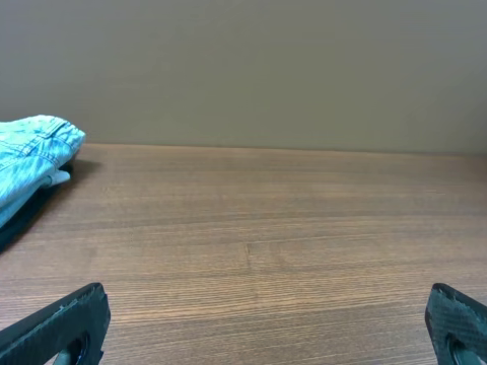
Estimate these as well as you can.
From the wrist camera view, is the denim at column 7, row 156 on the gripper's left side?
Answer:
yes
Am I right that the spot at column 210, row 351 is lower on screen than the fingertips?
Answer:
yes
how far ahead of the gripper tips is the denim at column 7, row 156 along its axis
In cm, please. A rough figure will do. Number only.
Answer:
29
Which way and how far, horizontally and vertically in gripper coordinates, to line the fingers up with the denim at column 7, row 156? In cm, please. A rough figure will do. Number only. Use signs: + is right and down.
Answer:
-31, 7
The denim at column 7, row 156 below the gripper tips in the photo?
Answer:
no
